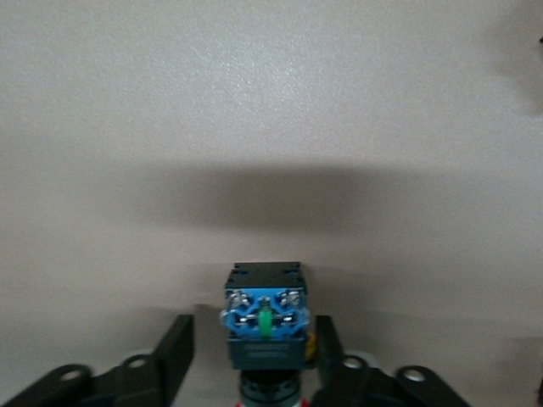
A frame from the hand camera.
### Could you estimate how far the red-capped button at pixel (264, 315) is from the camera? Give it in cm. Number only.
12.1

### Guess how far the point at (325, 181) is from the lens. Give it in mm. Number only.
150

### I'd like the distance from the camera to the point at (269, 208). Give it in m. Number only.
0.153

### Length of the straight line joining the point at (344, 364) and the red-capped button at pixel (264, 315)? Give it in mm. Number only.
32

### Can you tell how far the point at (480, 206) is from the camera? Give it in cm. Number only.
15.1

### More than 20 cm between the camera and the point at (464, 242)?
No.

